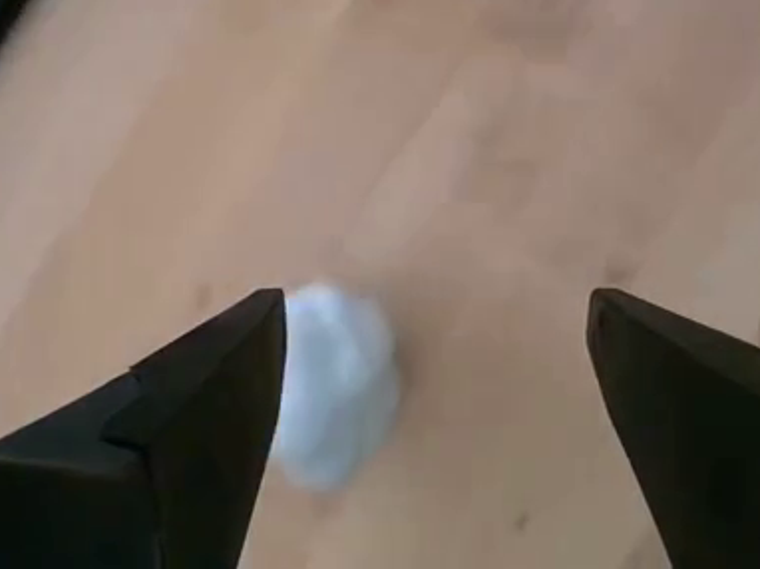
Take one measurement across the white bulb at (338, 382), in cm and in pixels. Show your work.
Real span ≈ 5.9 cm
Opposite edges: (329, 491), (347, 293)
Span in pixels = √((347 − 329)² + (491 − 293)²) = 199 px
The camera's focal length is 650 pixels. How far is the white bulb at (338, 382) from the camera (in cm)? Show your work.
Depth = focal length × real span / span in pixels = 650 × 5.9 / 199 = 19.3 cm
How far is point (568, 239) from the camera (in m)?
0.234
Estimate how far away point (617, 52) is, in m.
0.240
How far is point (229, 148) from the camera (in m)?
0.246
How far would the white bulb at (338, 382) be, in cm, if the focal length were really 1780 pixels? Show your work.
Depth = focal length × real span / span in pixels = 1780 × 5.9 / 199 = 52.8 cm
